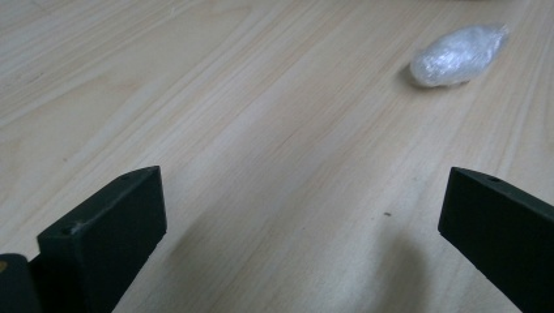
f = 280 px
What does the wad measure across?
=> 2.4 cm
